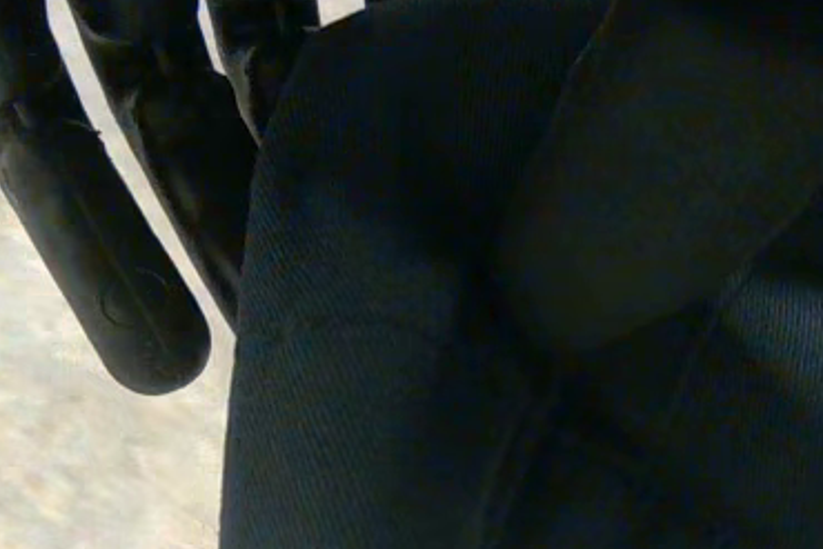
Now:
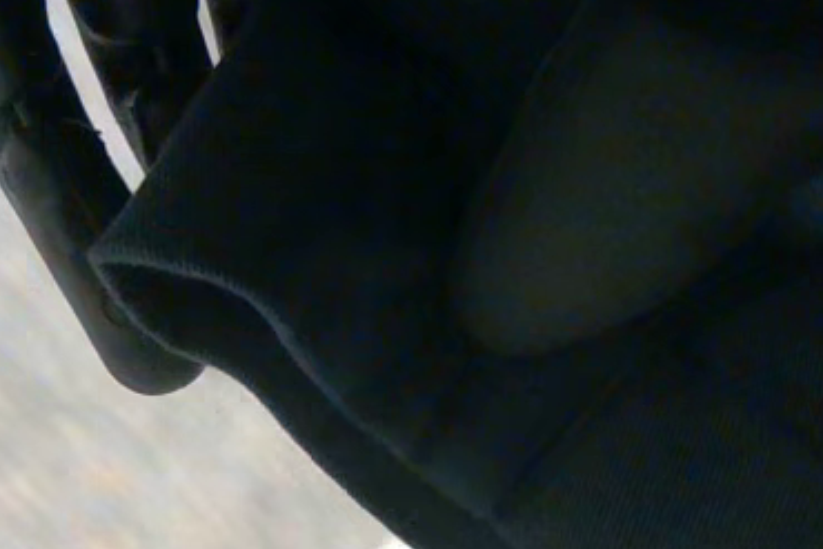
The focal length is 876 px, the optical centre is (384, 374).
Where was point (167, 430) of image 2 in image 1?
[79, 518]
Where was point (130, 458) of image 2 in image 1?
[40, 545]
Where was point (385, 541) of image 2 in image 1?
out of view
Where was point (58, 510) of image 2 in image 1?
out of view
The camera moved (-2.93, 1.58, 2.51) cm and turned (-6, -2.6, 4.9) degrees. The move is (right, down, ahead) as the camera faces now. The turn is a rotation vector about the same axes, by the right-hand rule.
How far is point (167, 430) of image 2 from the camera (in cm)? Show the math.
Match in image 1: (79, 518)
Lens distortion: small
Without the rotation = (79, 518) rotated by (6, 2.6, -4.9) degrees = (136, 447)
Shift in x = 136 - 167 = -31 px
Pixels from centre = 136 - 384 = -248 px
Depth = (focal length * move right - pixels from centre * move ahead) / shift = (876 * (-2.93) - (-248) * 2.51) / (-31) = (-2566.68 - (-622.48)) / (-31) = -1944.2 / (-31) = 62.7 cm
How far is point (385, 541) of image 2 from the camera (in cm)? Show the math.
Match in image 1: out of view, so can't triangulate
Depth by eye ≈ 68.2 cm
